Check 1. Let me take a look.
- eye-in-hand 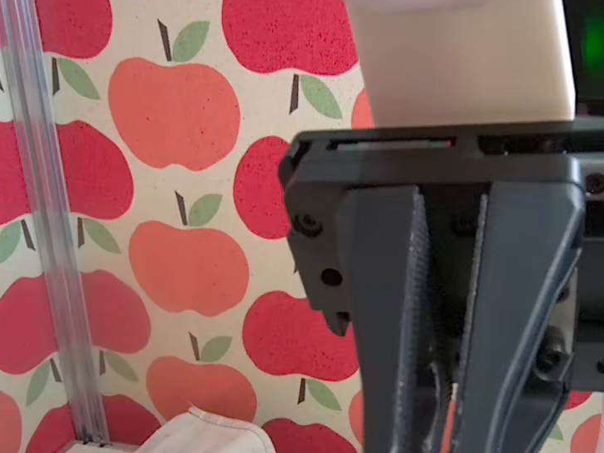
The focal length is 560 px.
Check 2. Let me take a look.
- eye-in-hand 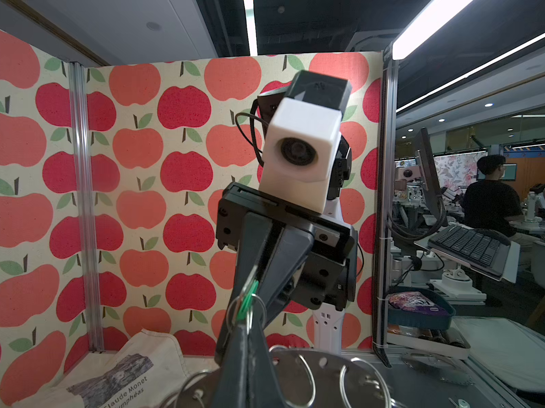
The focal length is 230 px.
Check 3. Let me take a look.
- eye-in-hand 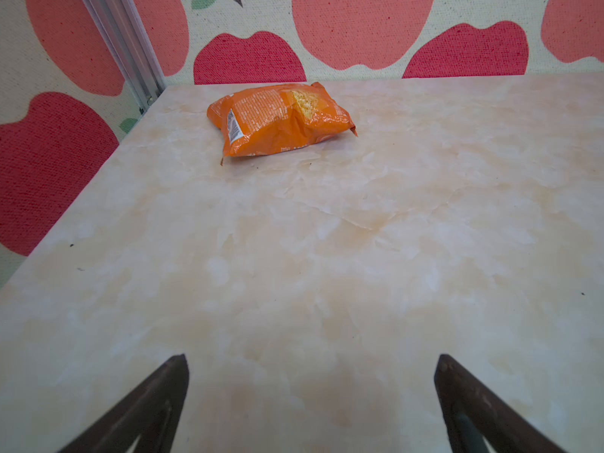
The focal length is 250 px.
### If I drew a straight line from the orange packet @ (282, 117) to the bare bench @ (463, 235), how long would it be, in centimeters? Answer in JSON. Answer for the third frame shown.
{"result_cm": 17.6}

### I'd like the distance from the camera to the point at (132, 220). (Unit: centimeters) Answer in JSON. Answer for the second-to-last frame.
{"result_cm": 77.9}

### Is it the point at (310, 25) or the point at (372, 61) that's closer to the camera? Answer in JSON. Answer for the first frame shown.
{"result": "point at (372, 61)"}

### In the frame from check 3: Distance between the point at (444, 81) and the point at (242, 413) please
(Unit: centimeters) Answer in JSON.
{"result_cm": 42.0}

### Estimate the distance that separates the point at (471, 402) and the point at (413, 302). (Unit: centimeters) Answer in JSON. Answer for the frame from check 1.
{"result_cm": 2.4}

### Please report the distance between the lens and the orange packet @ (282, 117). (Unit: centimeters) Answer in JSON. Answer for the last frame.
{"result_cm": 22.9}

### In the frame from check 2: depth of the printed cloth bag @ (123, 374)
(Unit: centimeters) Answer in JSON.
{"result_cm": 57.3}

